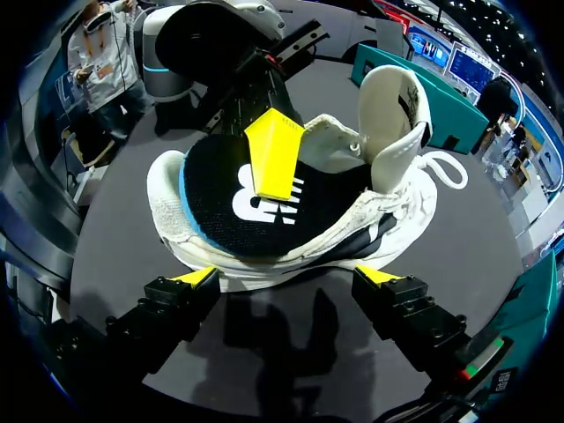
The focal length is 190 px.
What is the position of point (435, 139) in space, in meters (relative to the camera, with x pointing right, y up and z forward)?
(0.335, 0.142, 0.302)

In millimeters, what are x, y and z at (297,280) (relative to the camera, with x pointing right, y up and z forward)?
(11, -74, 168)

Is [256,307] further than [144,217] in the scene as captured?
No

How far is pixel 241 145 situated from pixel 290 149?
2.4 cm

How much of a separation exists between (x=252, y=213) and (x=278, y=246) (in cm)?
1.9

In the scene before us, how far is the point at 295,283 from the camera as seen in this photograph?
6.56 inches

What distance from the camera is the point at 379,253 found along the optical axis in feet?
0.520

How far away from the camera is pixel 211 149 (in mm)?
81

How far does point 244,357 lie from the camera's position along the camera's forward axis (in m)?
0.122

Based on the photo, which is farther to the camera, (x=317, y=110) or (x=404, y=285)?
(x=317, y=110)

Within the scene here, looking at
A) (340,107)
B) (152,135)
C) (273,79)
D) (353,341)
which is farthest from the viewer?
(340,107)

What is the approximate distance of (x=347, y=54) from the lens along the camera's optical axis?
1.796 m

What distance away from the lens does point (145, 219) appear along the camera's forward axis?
18.9cm

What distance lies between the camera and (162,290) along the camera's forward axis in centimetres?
6.3

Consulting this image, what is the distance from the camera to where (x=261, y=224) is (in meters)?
0.085

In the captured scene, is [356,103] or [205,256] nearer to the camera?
[205,256]

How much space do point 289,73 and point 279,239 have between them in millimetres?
114

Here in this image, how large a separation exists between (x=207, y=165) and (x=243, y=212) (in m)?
0.028

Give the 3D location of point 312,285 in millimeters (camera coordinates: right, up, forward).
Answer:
(25, -79, 166)

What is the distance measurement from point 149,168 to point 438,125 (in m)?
0.550

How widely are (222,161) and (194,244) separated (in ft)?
0.150

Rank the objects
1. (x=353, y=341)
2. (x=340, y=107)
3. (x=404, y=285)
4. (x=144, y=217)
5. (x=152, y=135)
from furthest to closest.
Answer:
(x=340, y=107) > (x=152, y=135) > (x=144, y=217) > (x=353, y=341) > (x=404, y=285)

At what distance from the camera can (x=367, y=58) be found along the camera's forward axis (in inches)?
15.19
